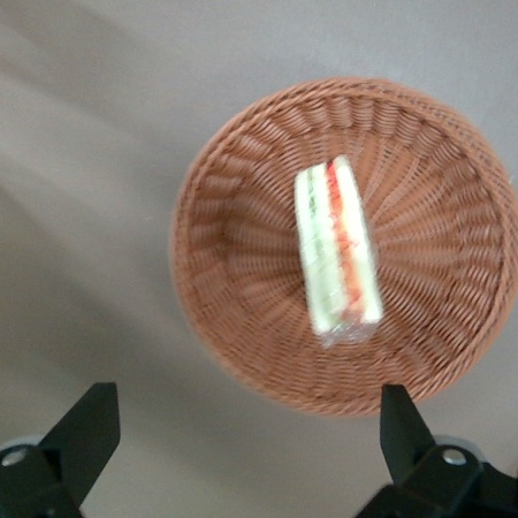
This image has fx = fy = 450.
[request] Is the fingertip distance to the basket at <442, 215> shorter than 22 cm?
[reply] No.
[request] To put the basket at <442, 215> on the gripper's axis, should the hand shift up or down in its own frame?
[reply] Up.
